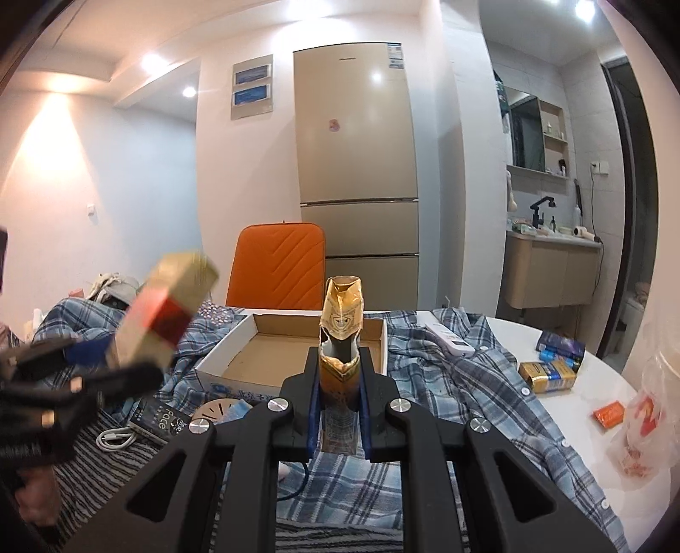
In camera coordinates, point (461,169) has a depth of 43.1 inches.
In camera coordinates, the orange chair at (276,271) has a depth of 30.5 inches.
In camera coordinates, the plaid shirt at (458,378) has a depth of 12.0 inches.
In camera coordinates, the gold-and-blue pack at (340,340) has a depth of 3.7 inches.
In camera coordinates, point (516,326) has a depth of 17.2 inches.
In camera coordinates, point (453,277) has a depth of 53.9 inches.
